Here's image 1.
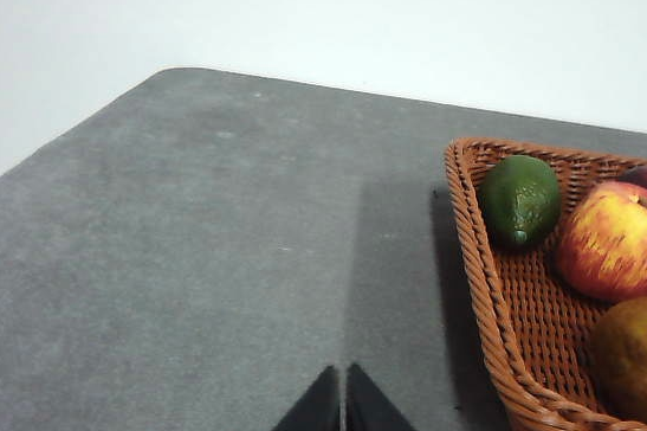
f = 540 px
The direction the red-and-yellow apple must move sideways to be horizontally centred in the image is left.
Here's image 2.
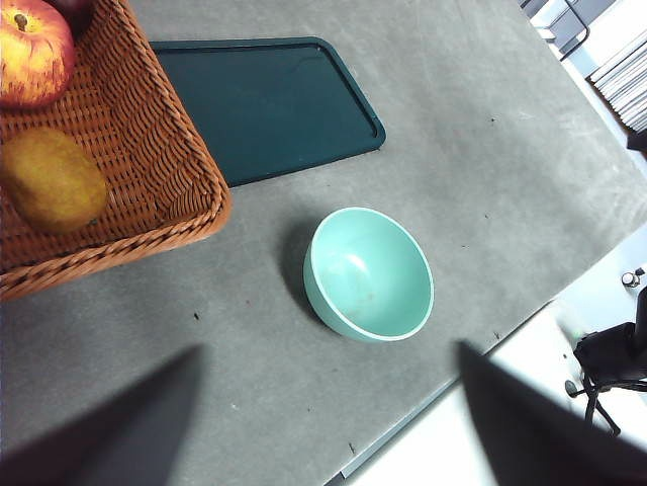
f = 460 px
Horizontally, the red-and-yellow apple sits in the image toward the left.
